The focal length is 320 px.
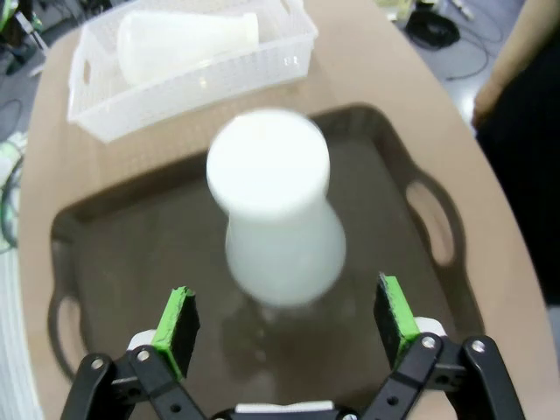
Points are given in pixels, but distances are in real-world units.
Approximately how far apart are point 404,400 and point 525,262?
12.13 inches

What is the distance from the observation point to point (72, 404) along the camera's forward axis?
66mm

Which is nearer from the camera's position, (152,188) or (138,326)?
(138,326)

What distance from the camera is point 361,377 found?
0.250 metres

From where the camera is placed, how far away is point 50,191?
34.2 centimetres

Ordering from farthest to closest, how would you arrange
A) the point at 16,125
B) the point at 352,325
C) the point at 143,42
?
the point at 16,125
the point at 143,42
the point at 352,325

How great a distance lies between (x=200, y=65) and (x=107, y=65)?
0.232 meters

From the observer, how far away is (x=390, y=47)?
374 mm

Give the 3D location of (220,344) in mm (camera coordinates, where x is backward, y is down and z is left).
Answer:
(-268, 115, 54)

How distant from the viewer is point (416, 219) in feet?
0.951

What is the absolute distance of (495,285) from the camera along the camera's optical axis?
267mm

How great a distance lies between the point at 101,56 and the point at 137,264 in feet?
1.082

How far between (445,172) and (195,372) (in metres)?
0.323

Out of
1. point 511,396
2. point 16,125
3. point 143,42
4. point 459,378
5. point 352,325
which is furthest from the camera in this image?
point 16,125

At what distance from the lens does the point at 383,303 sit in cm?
12.3

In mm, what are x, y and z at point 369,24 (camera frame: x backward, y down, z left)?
(-392, -280, -130)

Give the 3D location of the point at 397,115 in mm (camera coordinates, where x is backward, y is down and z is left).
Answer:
(-336, -116, -134)

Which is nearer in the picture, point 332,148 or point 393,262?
point 393,262

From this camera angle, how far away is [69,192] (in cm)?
33.8

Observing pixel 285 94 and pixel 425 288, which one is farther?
pixel 285 94

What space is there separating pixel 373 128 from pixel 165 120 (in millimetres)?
239

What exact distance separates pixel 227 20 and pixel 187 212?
236 millimetres

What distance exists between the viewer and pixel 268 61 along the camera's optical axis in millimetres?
310
